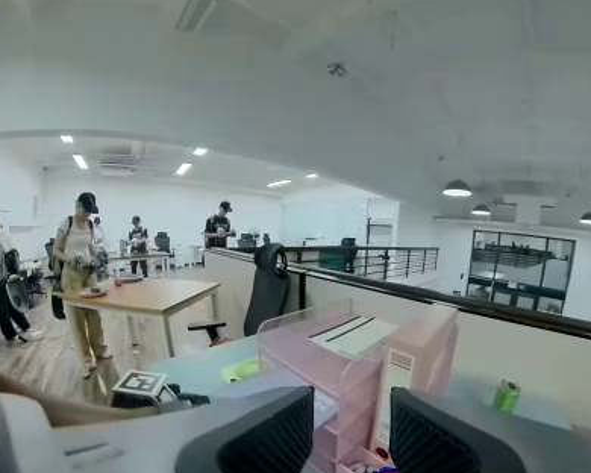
- Give me the range from the camera to point <543, 234>. No need to be exact.
- It's roughly 4.2 m from the lens.
- So how far is point <326, 200> from point <226, 264>? No need to be exact.
- That's roughly 4.3 m.
- I need to know which is nearer the camera, point <226, 264> or point <294, 229>.
- Point <226, 264> is nearer the lens.
